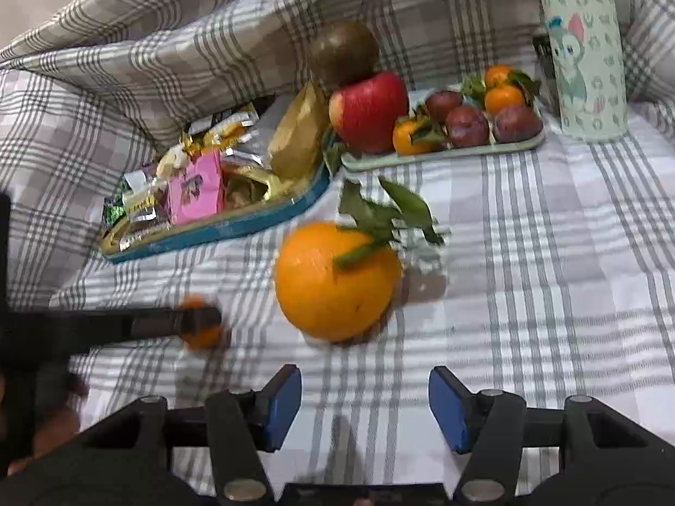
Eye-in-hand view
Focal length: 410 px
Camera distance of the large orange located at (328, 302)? about 21.3 cm
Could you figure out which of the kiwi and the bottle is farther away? the kiwi
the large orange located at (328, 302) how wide about 6.7 cm
